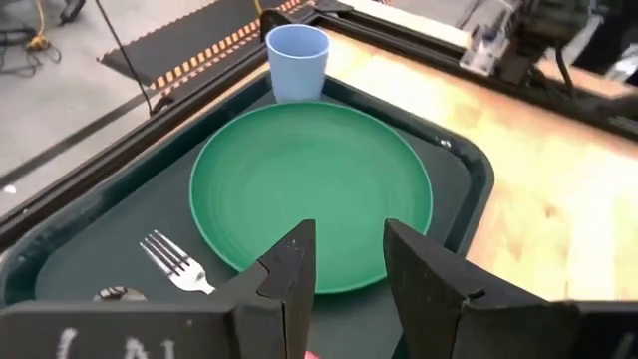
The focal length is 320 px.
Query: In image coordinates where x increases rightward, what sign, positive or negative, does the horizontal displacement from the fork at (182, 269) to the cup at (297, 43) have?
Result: positive
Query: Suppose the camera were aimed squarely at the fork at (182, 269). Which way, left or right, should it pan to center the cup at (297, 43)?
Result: right
